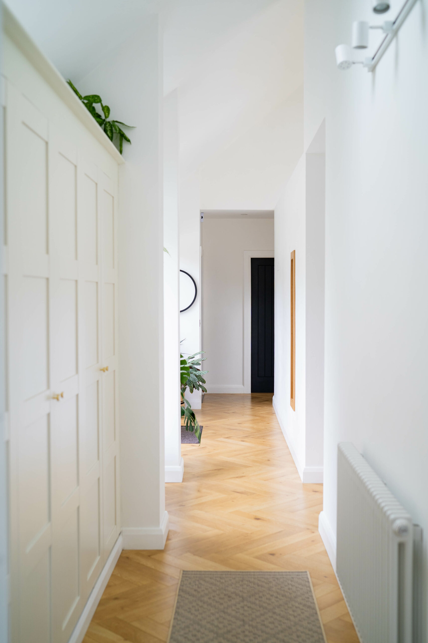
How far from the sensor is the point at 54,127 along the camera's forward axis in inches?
60.2

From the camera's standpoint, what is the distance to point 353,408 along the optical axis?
2.02 metres

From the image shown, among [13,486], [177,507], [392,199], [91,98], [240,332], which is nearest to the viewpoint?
[13,486]

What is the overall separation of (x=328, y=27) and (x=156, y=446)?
7.87 ft

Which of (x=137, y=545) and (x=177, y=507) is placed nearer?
(x=137, y=545)

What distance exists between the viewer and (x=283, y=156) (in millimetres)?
5879

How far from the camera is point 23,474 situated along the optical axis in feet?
4.18

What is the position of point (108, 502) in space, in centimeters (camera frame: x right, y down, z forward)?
(-50, 85, 225)

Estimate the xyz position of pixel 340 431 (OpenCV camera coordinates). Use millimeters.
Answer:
(603, 521, 2268)

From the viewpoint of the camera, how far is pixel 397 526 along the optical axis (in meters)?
1.20

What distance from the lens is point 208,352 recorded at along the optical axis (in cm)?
682

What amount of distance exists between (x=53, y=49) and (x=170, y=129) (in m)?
1.43

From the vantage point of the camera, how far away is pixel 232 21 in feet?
9.74

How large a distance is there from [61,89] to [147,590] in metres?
2.05

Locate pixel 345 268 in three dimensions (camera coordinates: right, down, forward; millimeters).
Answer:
(595, -240, 2156)

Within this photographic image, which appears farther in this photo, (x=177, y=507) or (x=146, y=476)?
(x=177, y=507)

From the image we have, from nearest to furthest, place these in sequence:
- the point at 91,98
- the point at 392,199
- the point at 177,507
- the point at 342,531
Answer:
the point at 392,199 < the point at 342,531 < the point at 91,98 < the point at 177,507

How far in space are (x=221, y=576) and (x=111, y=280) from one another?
1495 mm

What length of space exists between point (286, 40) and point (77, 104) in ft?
9.43

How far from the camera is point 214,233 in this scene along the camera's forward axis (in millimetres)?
6809

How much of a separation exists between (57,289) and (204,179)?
4678 mm

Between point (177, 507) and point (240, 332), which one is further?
point (240, 332)

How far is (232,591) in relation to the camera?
6.97ft
